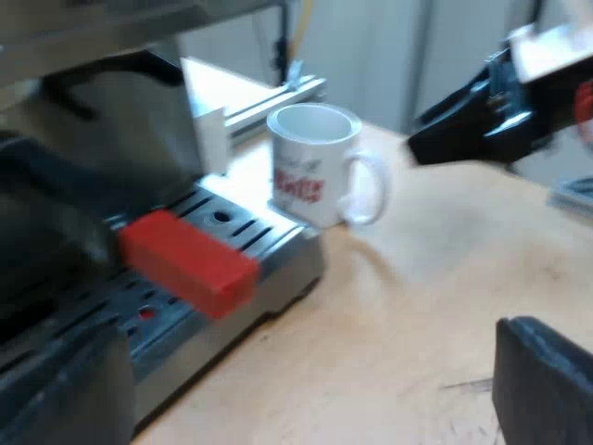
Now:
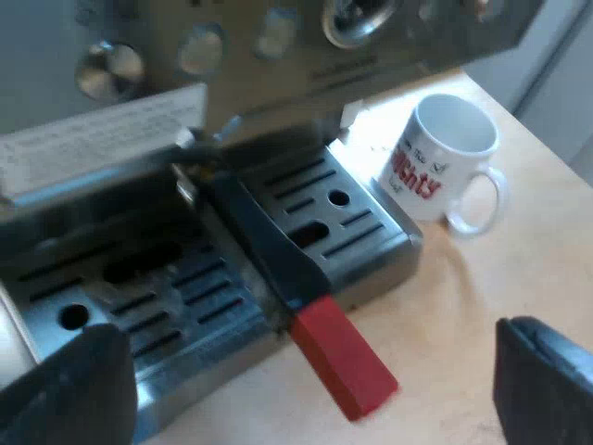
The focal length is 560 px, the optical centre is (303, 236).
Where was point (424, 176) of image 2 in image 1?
[304, 179]
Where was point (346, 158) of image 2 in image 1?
[221, 185]
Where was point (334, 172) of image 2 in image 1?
[208, 200]
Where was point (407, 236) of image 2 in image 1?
[299, 229]
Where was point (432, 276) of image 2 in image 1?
[346, 271]
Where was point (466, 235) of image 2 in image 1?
[366, 225]
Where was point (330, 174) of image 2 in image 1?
[204, 202]
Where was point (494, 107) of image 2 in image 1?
[360, 125]
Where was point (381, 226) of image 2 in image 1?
[270, 229]
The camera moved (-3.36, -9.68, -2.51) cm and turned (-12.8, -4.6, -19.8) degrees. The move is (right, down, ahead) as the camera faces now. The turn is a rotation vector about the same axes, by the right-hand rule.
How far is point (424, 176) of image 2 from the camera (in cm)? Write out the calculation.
In image 1: (304, 179)
Lens distortion: small
Without the rotation = (304, 179) rotated by (12.8, 4.6, 19.8) degrees = (392, 61)
Shift in y = 61 - 176 = -115 px
Pixels from centre = 61 - 236 = -175 px
Depth = (focal length × move down - pixels from centre × move ahead) / shift = (560 × (-9.68) - (-175) × (-2.51)) / (-115) = (-5420.8 - 439.25) / (-115) = -5860.05 / (-115) = 51.0 cm
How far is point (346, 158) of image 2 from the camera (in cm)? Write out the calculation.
In image 1: (221, 185)
Lens distortion: small
Without the rotation = (221, 185) rotated by (12.8, 4.6, 19.8) degrees = (308, 39)
Shift in y = 39 - 158 = -119 px
Pixels from centre = 39 - 236 = -197 px
Depth = (focal length × move down - pixels from centre × move ahead) / shift = (560 × (-9.68) - (-197) × (-2.51)) / (-119) = (-5420.8 - 494.47) / (-119) = -5915.27 / (-119) = 49.7 cm
